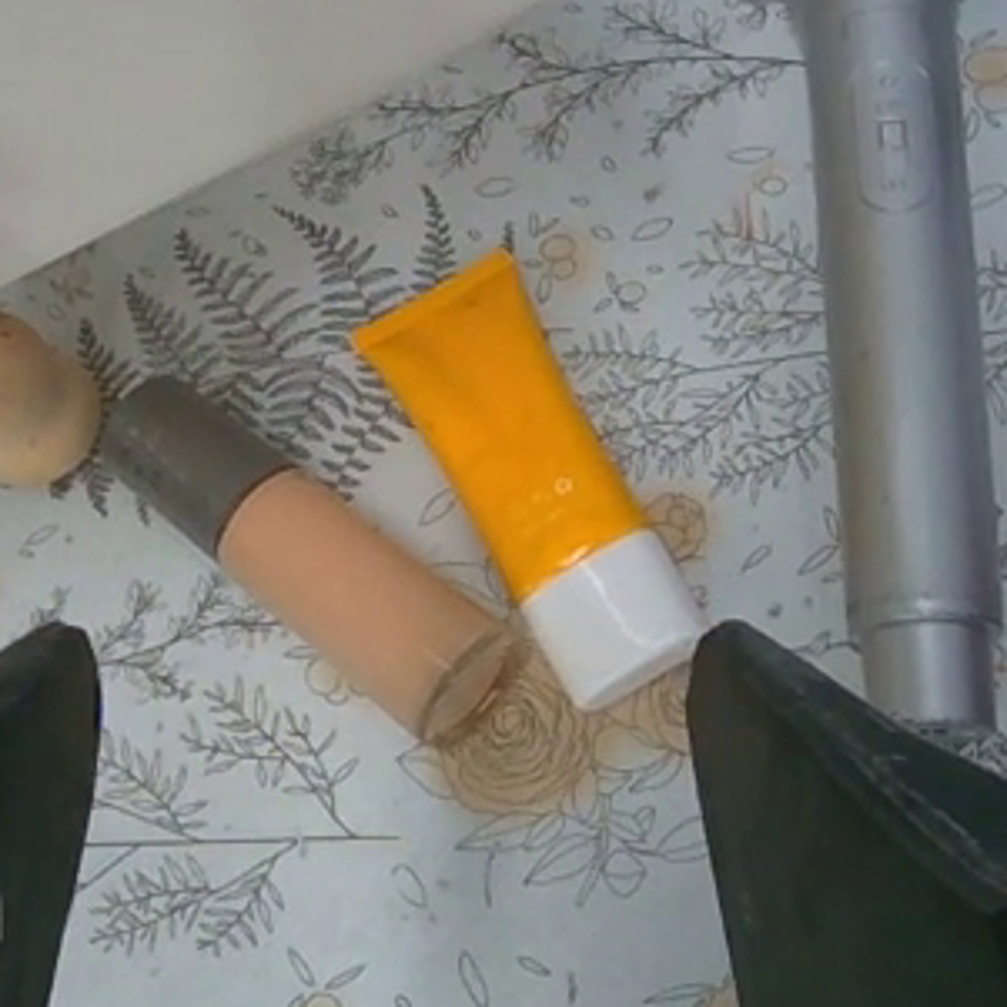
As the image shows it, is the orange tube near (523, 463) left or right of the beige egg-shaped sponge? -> Right.
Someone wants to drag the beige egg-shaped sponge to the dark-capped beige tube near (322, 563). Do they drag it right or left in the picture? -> Right.
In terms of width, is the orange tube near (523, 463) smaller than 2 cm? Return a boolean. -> False
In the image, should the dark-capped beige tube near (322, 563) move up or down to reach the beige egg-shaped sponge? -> Up.
